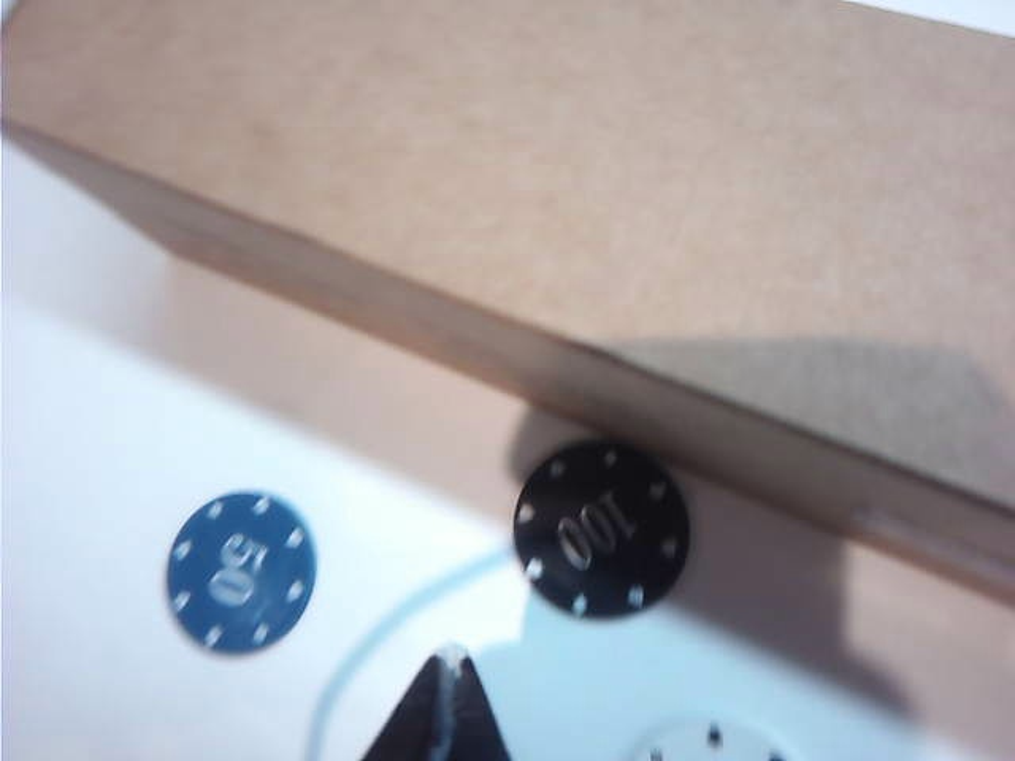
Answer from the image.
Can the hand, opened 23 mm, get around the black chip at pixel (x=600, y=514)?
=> no
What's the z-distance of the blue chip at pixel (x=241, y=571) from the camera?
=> 175 mm
